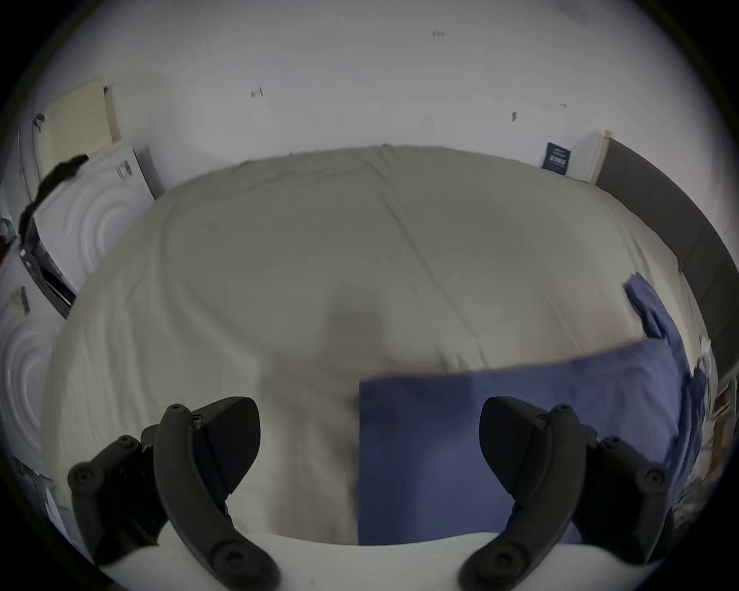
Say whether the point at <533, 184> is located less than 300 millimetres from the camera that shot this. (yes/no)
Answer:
no
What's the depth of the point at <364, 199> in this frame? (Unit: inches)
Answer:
12.9
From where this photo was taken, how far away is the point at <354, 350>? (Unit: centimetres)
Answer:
16.5
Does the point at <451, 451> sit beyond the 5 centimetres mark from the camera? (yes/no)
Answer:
yes
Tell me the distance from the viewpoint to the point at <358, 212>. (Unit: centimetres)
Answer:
30.0
